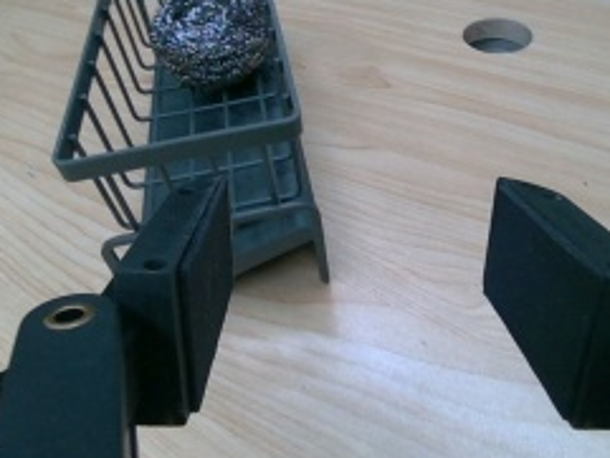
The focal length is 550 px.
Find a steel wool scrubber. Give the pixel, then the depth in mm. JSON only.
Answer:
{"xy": [213, 18], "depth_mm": 287}

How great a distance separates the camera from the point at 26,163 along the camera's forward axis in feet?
1.196

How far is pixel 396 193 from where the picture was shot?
0.307 m

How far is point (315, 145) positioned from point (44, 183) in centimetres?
17.3

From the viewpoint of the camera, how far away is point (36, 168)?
0.361m

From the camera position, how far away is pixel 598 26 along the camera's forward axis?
39.2 cm

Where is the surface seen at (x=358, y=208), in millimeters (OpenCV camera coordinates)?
(29, -11, 303)

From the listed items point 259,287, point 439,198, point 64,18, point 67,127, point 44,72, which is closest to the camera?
point 67,127

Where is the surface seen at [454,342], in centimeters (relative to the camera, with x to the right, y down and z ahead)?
(6.6, 5.0, 24.4)

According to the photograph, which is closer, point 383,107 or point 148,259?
point 148,259

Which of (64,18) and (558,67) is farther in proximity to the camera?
(64,18)

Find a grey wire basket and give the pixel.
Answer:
[186,130]

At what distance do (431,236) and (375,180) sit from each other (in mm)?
51

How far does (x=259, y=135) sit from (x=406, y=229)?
0.121 meters

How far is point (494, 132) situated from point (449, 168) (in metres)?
0.042

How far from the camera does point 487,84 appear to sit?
36.1 cm

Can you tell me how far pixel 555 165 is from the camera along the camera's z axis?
1.003ft

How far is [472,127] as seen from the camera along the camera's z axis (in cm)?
33.5

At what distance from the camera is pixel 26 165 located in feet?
1.191
